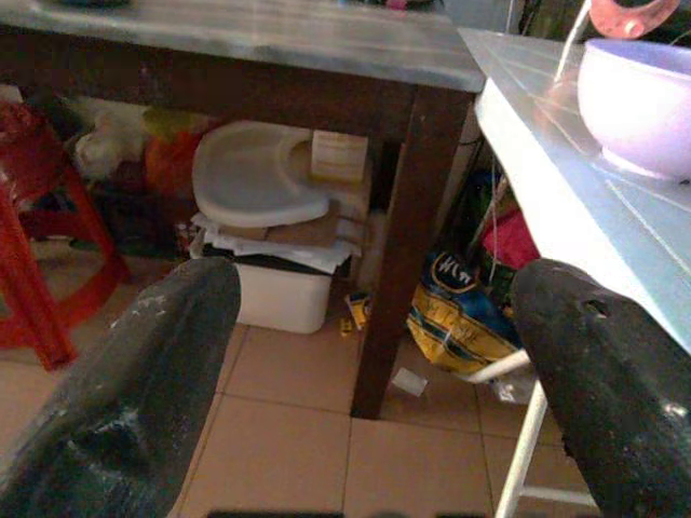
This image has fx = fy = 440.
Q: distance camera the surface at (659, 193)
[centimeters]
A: 26.0 centimeters
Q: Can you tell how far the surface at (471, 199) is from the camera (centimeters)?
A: 115.6 centimeters
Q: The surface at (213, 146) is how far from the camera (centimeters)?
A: 110.8 centimeters
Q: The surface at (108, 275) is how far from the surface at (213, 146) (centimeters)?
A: 39.7 centimeters
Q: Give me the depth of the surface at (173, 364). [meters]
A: 0.067 meters
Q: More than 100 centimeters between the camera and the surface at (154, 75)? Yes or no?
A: No
